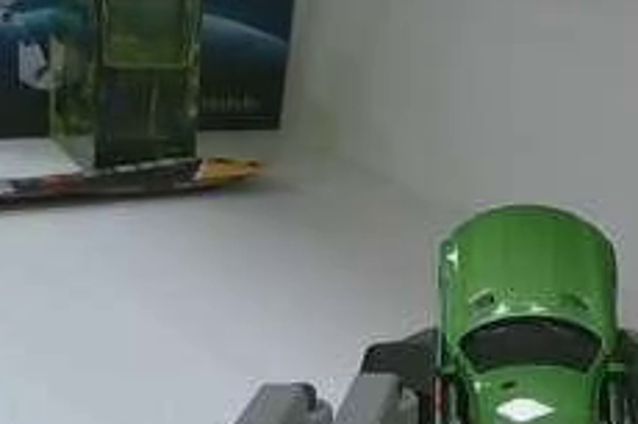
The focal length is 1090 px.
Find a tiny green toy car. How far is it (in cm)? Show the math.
Position in the image: (531, 325)
Endpoints: (439, 335), (619, 331)
Size in the image = √((619 − 439)² + (335 − 331)²) = 180 px
Physical size ≈ 3.6 cm
Depth = focal length × physical size / size in the image = 1090 × 3.6 / 180 = 21.8 cm
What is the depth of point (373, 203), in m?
0.490
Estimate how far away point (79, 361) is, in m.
0.310
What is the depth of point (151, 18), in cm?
47.2
